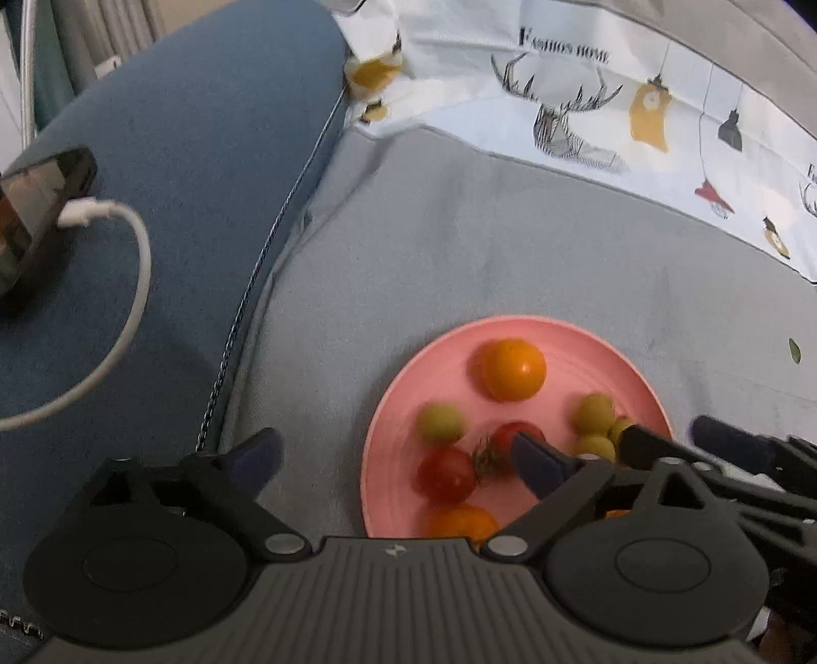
Query: The small round yellow fruit @ x=594, y=416 is the destination. Which way should the tomato @ x=447, y=476 be pushed: left or right?
a) right b) left
Result: a
Query: If the grey cloth @ x=427, y=234 were pushed to the tomato @ x=447, y=476, would it move closer to the viewer or farther from the viewer?
a) farther b) closer
Result: b
Query: Is the tomato @ x=447, y=476 too wide to grasp if the fingers open to 0.074 m?
a) No b) Yes
Result: a
Query: Taking the grey cloth @ x=427, y=234 as the fixed target, in which direction, right or left, must the small round yellow fruit @ x=594, y=416 travel within the frame?
a) right b) left
Result: b
Query: Along the horizontal axis of the image, is the tomato @ x=447, y=476 left or right of the pink plate @ x=582, y=362?
a) left b) right
Result: a
Query: Toward the grey cloth @ x=427, y=234, does the small round yellow fruit @ x=594, y=416 need to move up or down in the image?
a) up b) down
Result: a
